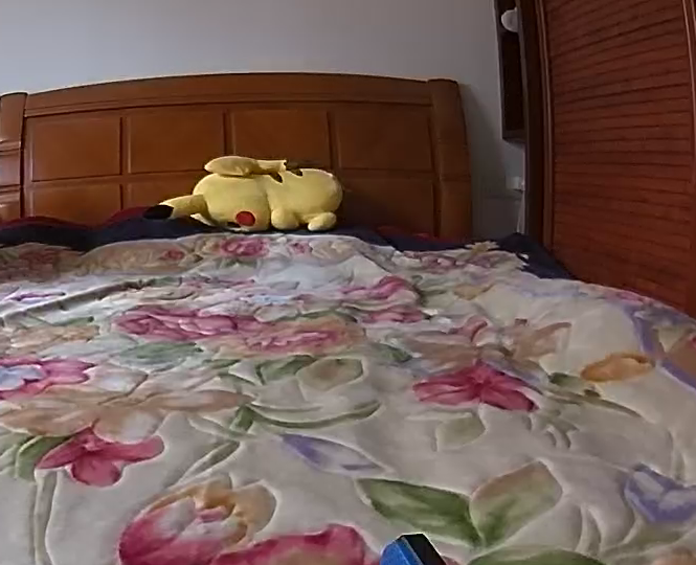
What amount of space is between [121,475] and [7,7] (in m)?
1.84

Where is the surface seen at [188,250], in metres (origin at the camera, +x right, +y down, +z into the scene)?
(-0.356, -0.074, 1.432)

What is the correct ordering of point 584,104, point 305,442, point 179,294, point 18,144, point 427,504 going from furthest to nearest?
point 18,144
point 584,104
point 179,294
point 305,442
point 427,504

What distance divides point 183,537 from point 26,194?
160.7 cm

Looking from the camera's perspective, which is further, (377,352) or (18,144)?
(18,144)

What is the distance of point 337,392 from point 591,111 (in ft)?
3.55

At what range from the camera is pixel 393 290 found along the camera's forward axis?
1.12m

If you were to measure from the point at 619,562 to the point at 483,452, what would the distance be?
163 mm

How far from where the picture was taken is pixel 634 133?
1.19m

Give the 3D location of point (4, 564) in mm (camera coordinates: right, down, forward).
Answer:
(-175, 148, 280)

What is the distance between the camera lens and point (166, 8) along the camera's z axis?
1.76 meters

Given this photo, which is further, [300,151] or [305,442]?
[300,151]

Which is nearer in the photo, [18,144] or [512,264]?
[512,264]

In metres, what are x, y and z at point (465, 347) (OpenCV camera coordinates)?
(0.134, 0.070, 0.725)

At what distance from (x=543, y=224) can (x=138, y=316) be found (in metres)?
1.07

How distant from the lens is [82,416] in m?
0.49

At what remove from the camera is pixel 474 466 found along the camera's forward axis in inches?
16.96

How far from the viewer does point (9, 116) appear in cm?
166.1

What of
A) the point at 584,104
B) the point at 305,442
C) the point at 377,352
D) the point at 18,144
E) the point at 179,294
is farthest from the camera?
the point at 18,144

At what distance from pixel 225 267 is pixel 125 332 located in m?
0.57

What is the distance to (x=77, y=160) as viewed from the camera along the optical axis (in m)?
1.68

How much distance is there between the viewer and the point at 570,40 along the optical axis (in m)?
1.41

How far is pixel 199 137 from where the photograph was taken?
173.7 cm
